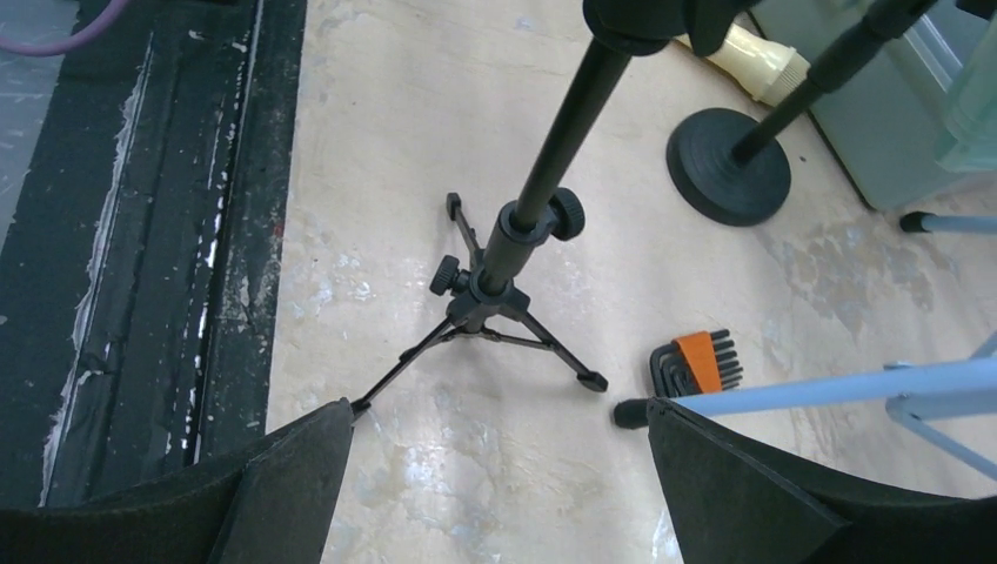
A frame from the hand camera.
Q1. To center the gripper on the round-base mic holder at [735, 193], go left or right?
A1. right

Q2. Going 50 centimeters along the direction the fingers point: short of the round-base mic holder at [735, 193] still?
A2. no

